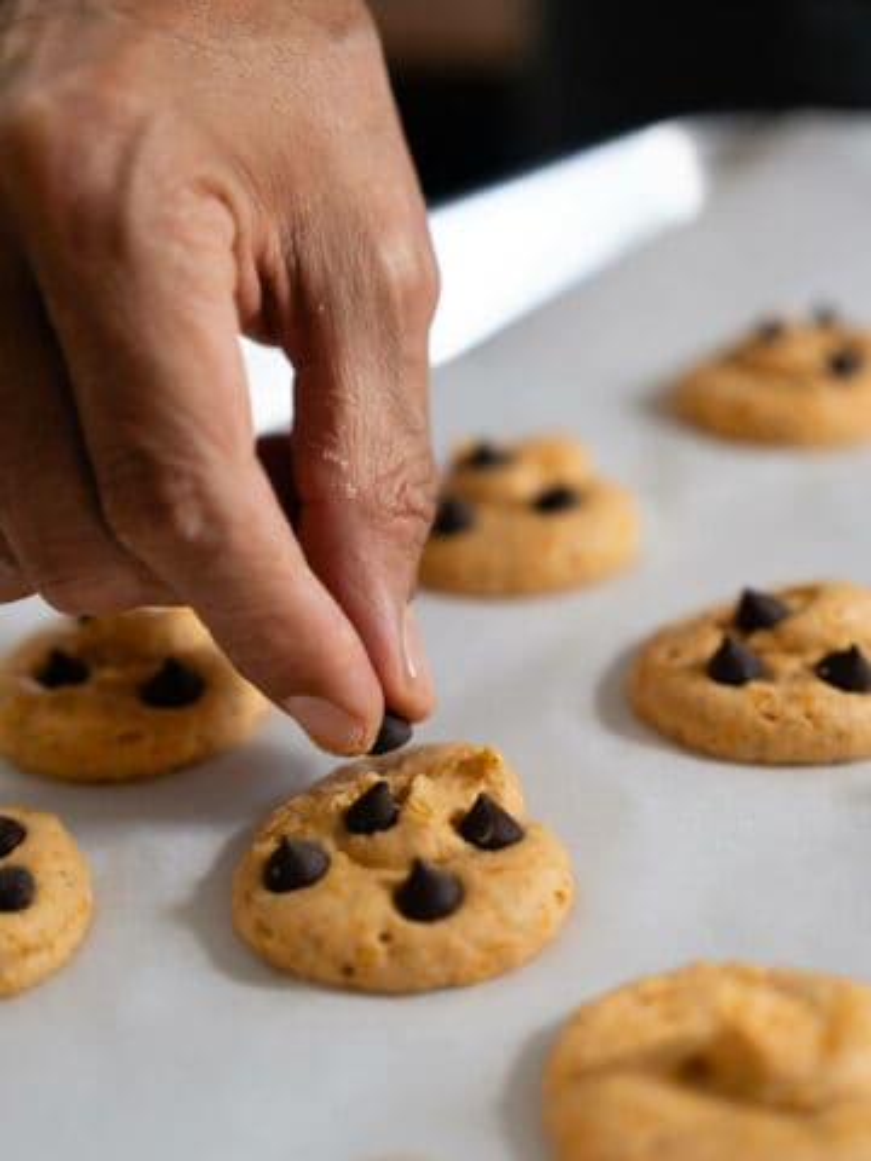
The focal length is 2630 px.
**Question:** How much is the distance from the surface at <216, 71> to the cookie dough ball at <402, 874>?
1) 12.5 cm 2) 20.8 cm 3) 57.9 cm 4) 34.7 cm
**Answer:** 1)

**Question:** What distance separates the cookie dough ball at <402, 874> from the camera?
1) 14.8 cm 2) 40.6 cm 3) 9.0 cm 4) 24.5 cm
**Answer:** 2)

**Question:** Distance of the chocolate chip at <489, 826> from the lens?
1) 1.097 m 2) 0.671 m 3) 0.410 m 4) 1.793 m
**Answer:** 3)

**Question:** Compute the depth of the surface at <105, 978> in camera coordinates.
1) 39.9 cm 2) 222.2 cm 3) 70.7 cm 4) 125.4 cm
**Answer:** 1)

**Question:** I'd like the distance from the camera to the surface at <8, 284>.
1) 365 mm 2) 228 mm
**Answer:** 1)

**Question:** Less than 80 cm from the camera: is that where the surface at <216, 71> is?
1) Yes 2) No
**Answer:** 1)

